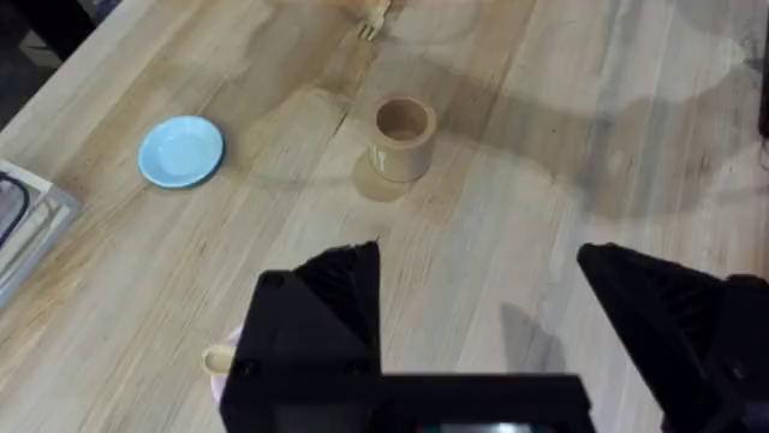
camera depth of the tan container: 39.1 centimetres
real length of the tan container: 7.6 centimetres
the tan container aperture needed: 5.3 centimetres
